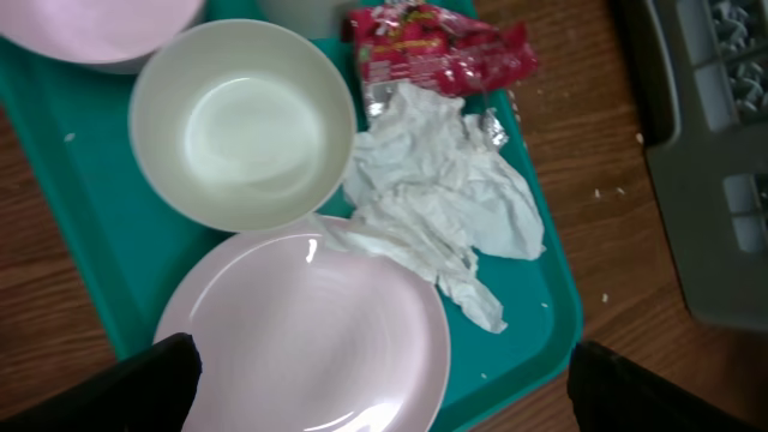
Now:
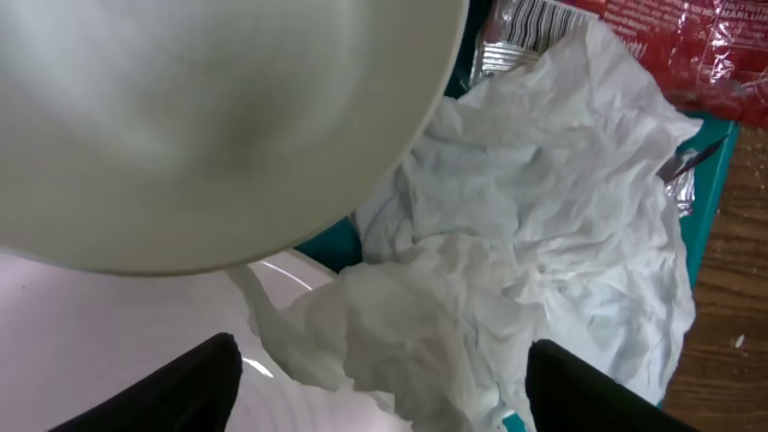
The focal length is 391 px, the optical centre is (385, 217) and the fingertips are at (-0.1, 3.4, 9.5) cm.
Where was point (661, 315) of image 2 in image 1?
[509, 183]
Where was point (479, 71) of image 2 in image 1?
[371, 118]
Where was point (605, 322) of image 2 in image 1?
[490, 200]
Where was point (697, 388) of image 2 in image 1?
[592, 230]
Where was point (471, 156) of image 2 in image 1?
[385, 151]
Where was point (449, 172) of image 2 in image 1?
[380, 160]
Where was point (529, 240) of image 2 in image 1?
[430, 175]
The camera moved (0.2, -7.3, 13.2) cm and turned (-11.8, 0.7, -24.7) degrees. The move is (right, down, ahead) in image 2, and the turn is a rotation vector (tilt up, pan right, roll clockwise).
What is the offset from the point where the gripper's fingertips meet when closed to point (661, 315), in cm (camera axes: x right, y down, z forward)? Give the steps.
Same point in image 1: (509, 183)
Lens distortion: small
Corrected for the turn = (509, 183) rotated by (11.8, -0.7, 24.7) degrees = (527, 158)
Parallax in y = 158 - 315 = -157 px
Pixels from centre = 158 - 217 = -59 px
Depth = (focal length * move down - pixels from centre * move ahead) / parallax = (391 * (-7.3) - (-59) * 13.2) / (-157) = (-2854.3 - (-778.8)) / (-157) = -2075.5 / (-157) = 13.2 cm
Right of the camera ≈ 9.5 cm
Down from the camera ≈ 3.3 cm
Offset = (right, down, depth) - fingertips = (9.5, 3.3, 13.2) - (-0.1, 3.4, 9.5) = (9.6, -0.1, 3.7) cm
Would closing now pinch that exact spot? no
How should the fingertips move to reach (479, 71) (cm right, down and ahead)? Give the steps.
Same point in image 1: (371, 118)
Lens distortion: small
Corrected for the turn = (371, 118) rotated by (11.8, -0.7, 24.7) degrees = (429, 31)
Parallax in x = 429 - 479 = -50 px
Pixels from centre = 429 - 385 = 44 px
Depth = (focal length * move right - pixels from centre * move ahead) / parallax = (391 * 0.2 - 44 * 13.2) / (-50) = (78.2 - 580.8) / (-50) = -502.6 / (-50) = 10.1 cm
Right of the camera = (x - centre x) * depth / focal length = (479 - 385) * 10.1 / 391 = 2.4 cm
Down from the camera = (y - centre y) * depth / focal length = (71 - 217) * 10.1 / 391 = -3.8 cm
Offset = (right, down, depth) - fingertips = (2.4, -3.8, 10.1) - (-0.1, 3.4, 9.5) = (2.5, -7.2, 0.6) cm
Would closing now pinch that exact spot? no
